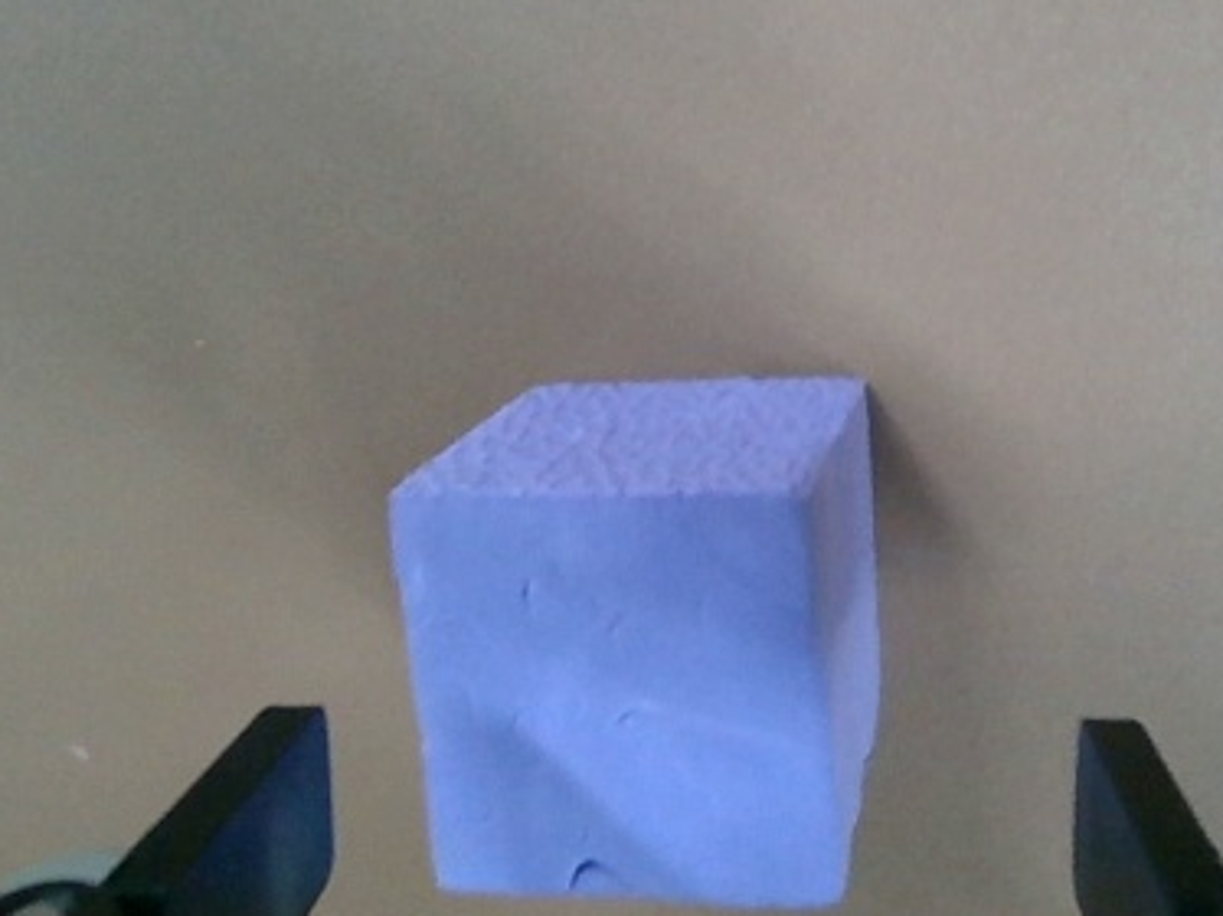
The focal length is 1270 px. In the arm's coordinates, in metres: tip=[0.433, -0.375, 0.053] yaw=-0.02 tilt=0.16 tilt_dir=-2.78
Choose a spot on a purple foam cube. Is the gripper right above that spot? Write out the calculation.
Purple foam cube: at (649, 649)
Spot straight below the gripper: (705, 781)
Gap right in the image ≈ -0.005 m
Gap up in the image ≈ 0.019 m
Image right, in the arm's axes = (cos(yaw), sin(yaw)) = (cos(-0.02), sin(-0.02)) = (1.000, -0.020)
Image up, in the arm's axes = (-sin(yaw), cos(yaw)) = (0.020, 1.000)
Move = gap right × image right + gap up × image up = -0.005 × (1.000, -0.020) + 0.019 × (0.020, 1.000) = (-0.005, 0.019) m
New position = tip + move = (0.433, -0.375) + (-0.005, 0.019) = (0.428, -0.356) m
Length of the move = √((-0.005)² + 0.019²) = 0.01965 m
Lined up (within 0.02 m)? 0.01965 < 0.02, so yes
